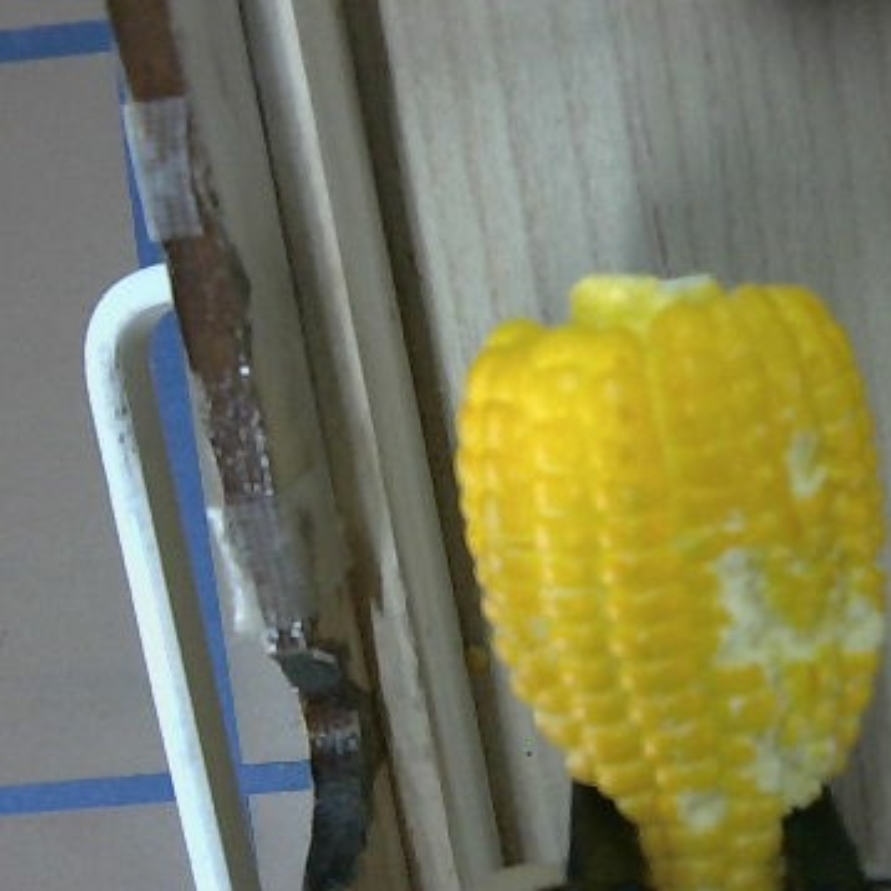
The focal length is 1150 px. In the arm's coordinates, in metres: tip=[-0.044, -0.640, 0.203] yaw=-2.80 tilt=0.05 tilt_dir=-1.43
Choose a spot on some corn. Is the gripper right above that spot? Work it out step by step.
Corn: at (673, 499)
Going straight down, the gripper lands at: (641, 540)
Gap right in the image ≈ -0.004 m
Gap up in the image ≈ 0.049 m
Image right, in the arm's axes = (cos(yaw), sin(yaw)) = (cos(-2.80), sin(-2.80)) = (-0.942, -0.335)
Image up, in the arm's axes = (-sin(yaw), cos(yaw)) = (0.335, -0.942)
Move = gap right × image right + gap up × image up = -0.004 × (-0.942, -0.335) + 0.049 × (0.335, -0.942) = (0.020, -0.045) m
New position = tip + move = (-0.044, -0.640) + (0.020, -0.045) = (-0.024, -0.685) m
Length of the move = √(0.020² + (-0.045)²) = 0.049 m
Lined up (within 0.02 m)? 0.049 ≥ 0.02, so no
